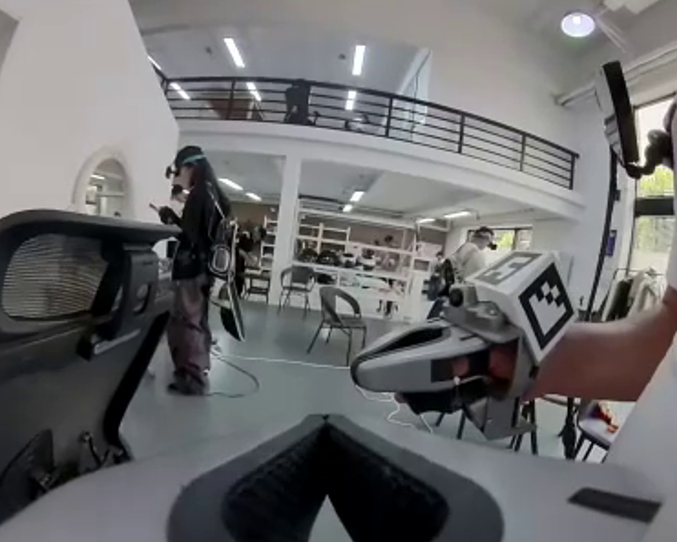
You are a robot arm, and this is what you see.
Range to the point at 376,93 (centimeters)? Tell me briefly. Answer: Relative to the camera, the point at 376,93 sits at a depth of 423.1 centimeters.
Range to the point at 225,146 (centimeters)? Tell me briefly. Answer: Relative to the camera, the point at 225,146 sits at a depth of 395.2 centimeters.
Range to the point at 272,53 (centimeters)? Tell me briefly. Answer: Relative to the camera, the point at 272,53 sits at a depth of 515.7 centimeters.
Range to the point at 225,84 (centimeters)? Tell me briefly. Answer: Relative to the camera, the point at 225,84 sits at a depth of 423.9 centimeters.
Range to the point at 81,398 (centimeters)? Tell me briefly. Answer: Relative to the camera, the point at 81,398 sits at a depth of 35.8 centimeters.
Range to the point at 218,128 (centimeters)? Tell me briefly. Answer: Relative to the camera, the point at 218,128 sits at a depth of 386.3 centimeters.
